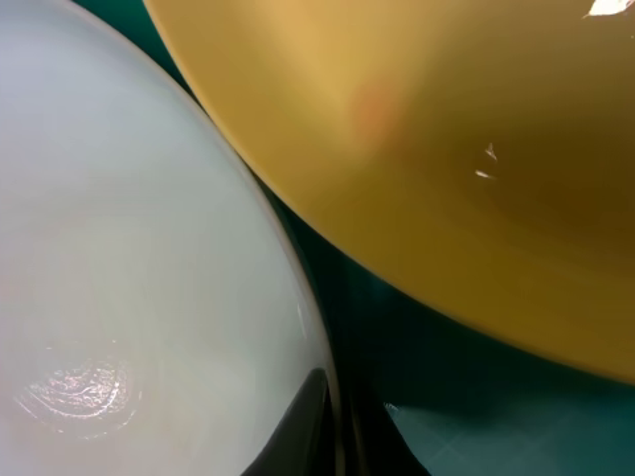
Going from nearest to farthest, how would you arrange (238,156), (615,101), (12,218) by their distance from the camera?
(615,101)
(238,156)
(12,218)

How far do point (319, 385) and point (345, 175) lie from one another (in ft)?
0.14

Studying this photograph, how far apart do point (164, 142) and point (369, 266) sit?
5.6 cm

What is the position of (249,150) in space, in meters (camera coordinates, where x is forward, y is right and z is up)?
(0.092, -0.014, 0.019)

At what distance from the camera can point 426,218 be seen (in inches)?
3.38

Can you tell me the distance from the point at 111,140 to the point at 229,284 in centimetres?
4.5

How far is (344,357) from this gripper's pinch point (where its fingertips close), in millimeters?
8

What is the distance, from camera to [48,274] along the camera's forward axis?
120 millimetres

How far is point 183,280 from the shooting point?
10.7 centimetres

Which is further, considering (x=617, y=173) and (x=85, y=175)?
(x=85, y=175)

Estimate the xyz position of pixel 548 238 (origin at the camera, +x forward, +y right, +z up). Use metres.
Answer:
(0.080, 0.044, 0.000)

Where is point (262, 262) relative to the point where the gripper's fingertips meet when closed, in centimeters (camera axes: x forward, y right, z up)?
(0.4, -1.6, 2.9)

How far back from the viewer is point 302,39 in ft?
0.28

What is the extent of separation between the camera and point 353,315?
9.7cm

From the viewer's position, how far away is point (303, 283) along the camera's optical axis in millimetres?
96

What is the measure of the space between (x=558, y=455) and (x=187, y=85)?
11.6 centimetres

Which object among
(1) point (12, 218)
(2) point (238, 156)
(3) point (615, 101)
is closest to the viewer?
(3) point (615, 101)

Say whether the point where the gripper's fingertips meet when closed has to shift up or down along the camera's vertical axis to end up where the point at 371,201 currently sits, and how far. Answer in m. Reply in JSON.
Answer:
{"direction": "up", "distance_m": 0.042}

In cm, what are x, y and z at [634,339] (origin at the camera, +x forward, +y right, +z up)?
(7.6, 5.8, -1.9)

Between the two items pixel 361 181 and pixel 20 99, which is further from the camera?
pixel 20 99

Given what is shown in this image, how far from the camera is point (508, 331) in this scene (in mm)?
80

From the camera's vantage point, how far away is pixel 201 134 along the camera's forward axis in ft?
0.32

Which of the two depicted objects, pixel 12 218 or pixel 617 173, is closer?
pixel 617 173

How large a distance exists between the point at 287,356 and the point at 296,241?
2.8 cm

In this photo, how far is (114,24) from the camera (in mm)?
101

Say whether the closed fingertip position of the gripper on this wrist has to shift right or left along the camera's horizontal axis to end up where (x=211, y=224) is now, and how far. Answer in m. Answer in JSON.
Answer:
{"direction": "left", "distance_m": 0.029}
